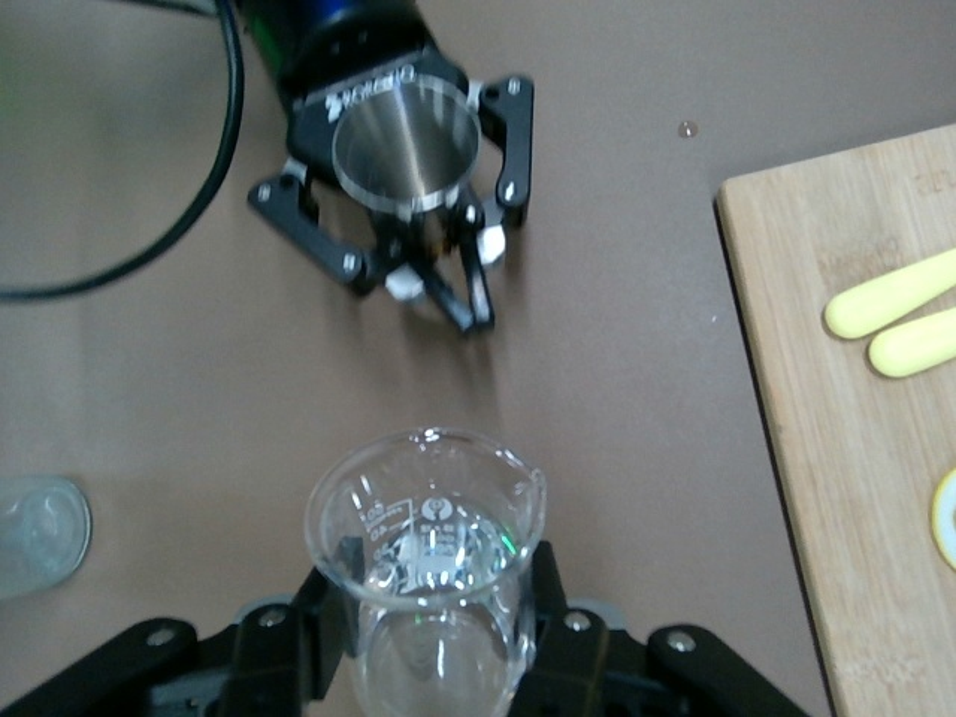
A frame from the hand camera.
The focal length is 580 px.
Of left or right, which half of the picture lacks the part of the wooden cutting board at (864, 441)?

Left.

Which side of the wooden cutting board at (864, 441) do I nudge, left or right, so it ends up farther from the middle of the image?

Left.

